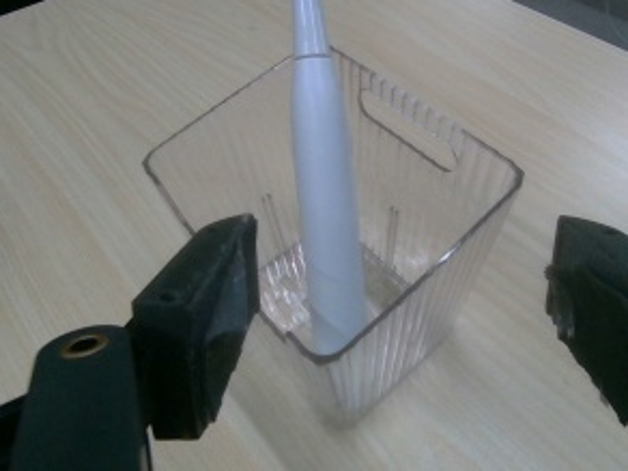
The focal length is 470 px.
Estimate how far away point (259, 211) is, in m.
0.236
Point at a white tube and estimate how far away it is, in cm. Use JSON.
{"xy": [321, 143], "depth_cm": 18.4}
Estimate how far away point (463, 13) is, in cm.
42.5
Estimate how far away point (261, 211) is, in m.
0.237
